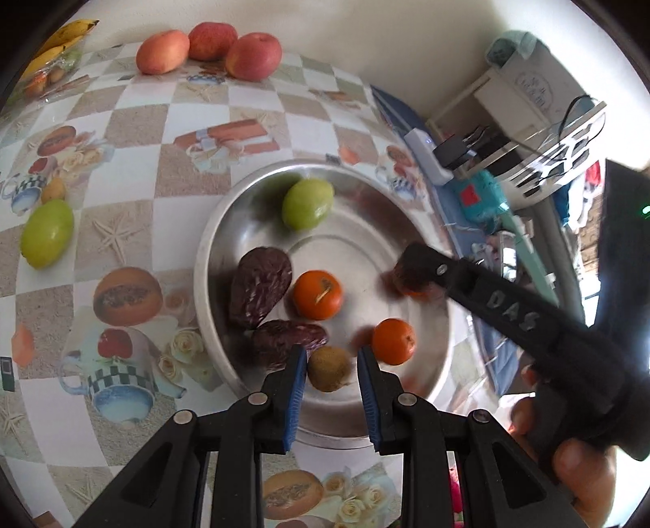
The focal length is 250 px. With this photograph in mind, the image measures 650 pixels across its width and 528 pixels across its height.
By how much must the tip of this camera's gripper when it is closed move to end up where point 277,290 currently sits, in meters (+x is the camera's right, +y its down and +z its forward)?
(-0.031, -0.032, 0.021)

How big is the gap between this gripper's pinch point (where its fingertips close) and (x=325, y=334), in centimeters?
3.7

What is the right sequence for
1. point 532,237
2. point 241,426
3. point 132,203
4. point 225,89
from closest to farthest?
point 241,426
point 132,203
point 225,89
point 532,237

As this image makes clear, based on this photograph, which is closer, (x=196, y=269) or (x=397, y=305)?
(x=196, y=269)

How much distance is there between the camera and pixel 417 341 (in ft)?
0.752

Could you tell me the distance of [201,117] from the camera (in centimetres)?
17.9

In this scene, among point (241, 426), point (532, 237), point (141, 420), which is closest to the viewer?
point (241, 426)

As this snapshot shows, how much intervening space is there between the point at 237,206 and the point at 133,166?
0.109m

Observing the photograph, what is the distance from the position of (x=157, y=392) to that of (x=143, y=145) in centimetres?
19.7

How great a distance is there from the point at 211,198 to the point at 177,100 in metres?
0.139

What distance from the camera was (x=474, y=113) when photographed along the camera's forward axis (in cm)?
49.4

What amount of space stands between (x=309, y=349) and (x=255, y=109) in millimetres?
250

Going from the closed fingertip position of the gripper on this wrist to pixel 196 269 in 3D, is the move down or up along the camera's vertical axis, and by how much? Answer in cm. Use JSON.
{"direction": "up", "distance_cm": 4.4}

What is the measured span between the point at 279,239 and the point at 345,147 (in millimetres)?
162

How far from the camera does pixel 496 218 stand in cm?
43.6

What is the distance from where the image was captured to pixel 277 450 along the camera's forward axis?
63 millimetres

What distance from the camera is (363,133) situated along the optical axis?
0.294m

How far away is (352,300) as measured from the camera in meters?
0.210

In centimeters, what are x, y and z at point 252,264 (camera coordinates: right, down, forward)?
(-4.6, -1.3, 14.5)

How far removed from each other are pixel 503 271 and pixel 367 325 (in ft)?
0.921

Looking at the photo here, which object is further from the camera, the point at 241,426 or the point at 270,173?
the point at 270,173

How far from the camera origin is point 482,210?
379 mm

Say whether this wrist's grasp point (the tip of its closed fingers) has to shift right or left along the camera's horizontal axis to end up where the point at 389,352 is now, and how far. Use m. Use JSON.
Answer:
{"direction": "right", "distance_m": 0.047}

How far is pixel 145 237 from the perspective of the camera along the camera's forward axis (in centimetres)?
13.7

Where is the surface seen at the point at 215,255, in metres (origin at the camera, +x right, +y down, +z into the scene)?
(-0.067, -0.018, 0.137)

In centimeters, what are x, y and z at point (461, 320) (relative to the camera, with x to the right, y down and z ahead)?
(17.2, 4.6, 29.0)

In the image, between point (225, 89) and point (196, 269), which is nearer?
point (196, 269)
